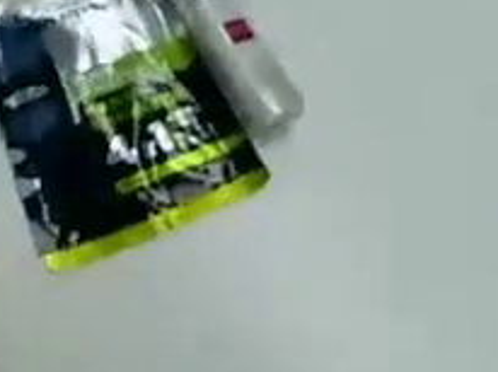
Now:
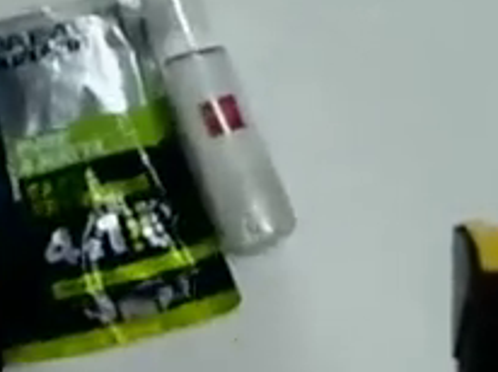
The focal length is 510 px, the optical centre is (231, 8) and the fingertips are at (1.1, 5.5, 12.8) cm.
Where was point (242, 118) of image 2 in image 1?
[250, 32]
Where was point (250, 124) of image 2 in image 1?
[256, 36]
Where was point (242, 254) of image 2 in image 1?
[266, 138]
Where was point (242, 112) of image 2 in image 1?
[250, 28]
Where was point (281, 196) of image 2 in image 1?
[288, 86]
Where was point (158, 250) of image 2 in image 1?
[198, 144]
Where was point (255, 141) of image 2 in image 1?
[261, 49]
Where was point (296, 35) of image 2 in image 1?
out of view
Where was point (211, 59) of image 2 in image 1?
out of view
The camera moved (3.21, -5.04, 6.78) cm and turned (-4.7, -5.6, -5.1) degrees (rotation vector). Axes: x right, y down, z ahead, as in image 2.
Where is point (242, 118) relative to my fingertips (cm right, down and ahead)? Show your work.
Match in image 1: (250, 32)
Lens distortion: small
Without the rotation = (250, 32) rotated by (4.7, 5.6, 5.1) degrees = (300, -6)
Parallax in y = -6 − 118 = -124 px
Pixels from centre = -6 − 8 = -14 px
Depth = (focal length × move down − pixels from centre × move ahead) / parallax = (510 × (-5.04) − (-14) × 6.78) / (-124) = (-2570.4 − (-94.92)) / (-124) = -2475.48 / (-124) = 20.0 cm
Right of the camera = (x − centre x) × depth / focal length = (242 − 231) × 20.0 / 510 = 0.4 cm
Down from the camera = (y − centre y) × depth / focal length = (118 − 8) × 20.0 / 510 = 4.3 cm
Offset = (right, down, depth) − fingertips = (0.4, 4.3, 20.0) − (1.1, 5.5, 12.8) = (-0.7, -1.2, 7.2) cm
If I closed now, would that point be between the fingertips? no
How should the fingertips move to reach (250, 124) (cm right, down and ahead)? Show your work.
Match in image 1: (256, 36)
Lens distortion: small
Without the rotation = (256, 36) rotated by (4.7, 5.6, 5.1) degrees = (306, -1)
Parallax in y = -1 − 124 = -125 px
Pixels from centre = -1 − 8 = -9 px
Depth = (focal length × move down − pixels from centre × move ahead) / parallax = (510 × (-5.04) − (-9) × 6.78) / (-125) = (-2570.4 − (-61.02)) / (-125) = -2509.38 / (-125) = 20.1 cm
Right of the camera = (x − centre x) × depth / focal length = (250 − 231) × 20.1 / 510 = 0.7 cm
Down from the camera = (y − centre y) × depth / focal length = (124 − 8) × 20.1 / 510 = 4.6 cm
Offset = (right, down, depth) − fingertips = (0.7, 4.6, 20.1) − (1.1, 5.5, 12.8) = (-0.4, -0.9, 7.3) cm
If I closed now, would that point be between the fingertips? no
